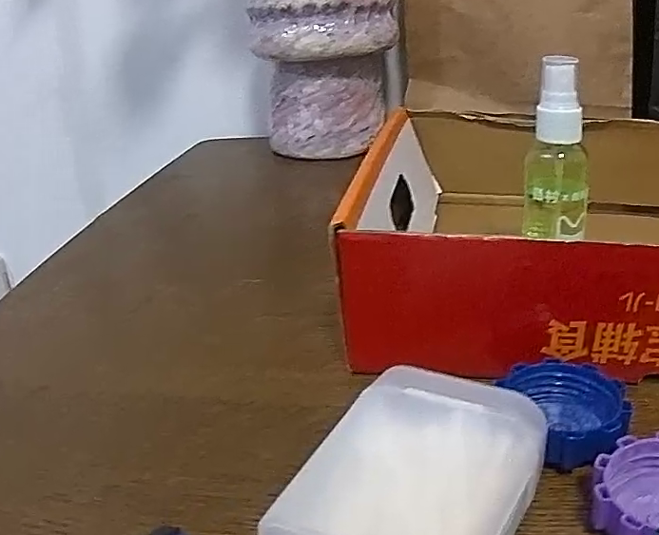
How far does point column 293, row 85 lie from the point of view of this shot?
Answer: The depth is 24.4 in.
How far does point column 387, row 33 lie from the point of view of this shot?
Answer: The depth is 23.8 in.
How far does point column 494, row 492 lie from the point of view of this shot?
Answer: The depth is 7.7 in.
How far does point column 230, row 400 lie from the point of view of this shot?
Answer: The depth is 12.3 in.
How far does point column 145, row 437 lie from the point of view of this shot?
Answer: The depth is 11.6 in.
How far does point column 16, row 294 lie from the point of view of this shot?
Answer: The depth is 17.4 in.
